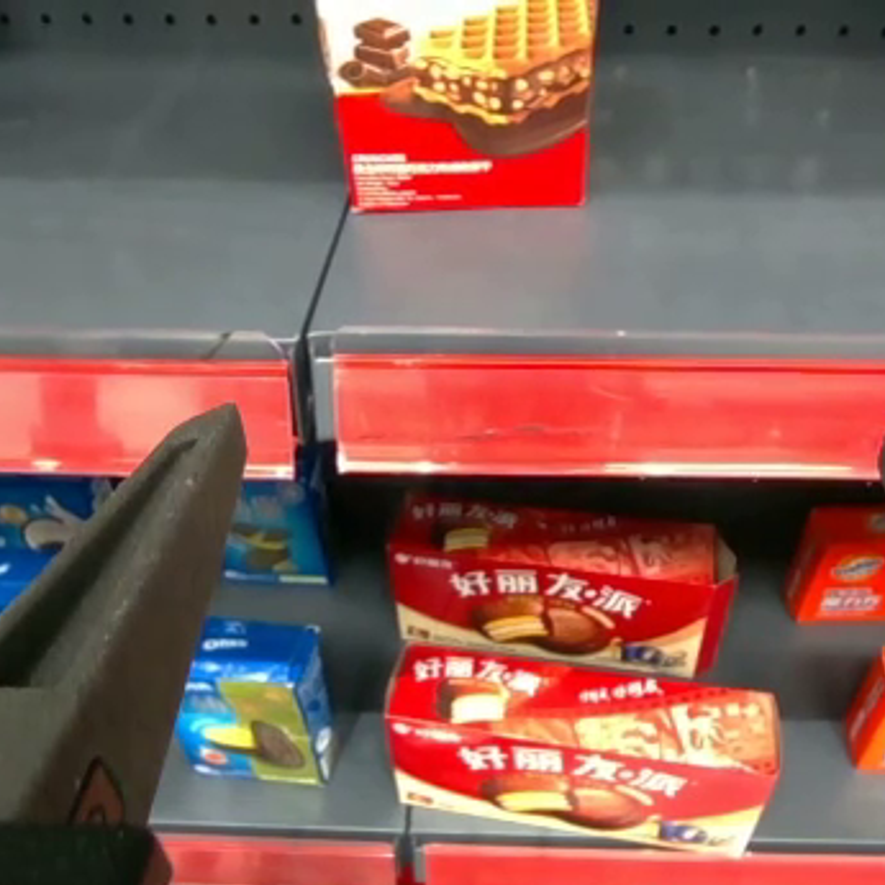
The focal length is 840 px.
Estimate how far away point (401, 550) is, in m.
0.598
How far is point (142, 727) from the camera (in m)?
0.088
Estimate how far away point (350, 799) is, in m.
0.574
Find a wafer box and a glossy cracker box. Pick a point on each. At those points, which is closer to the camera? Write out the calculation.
Wafer box: pixel (457, 73), depth: about 30.4 cm
Glossy cracker box: pixel (532, 742), depth: about 49.5 cm
Comparison: 30.4 < 49.5
Closer to the camera: wafer box
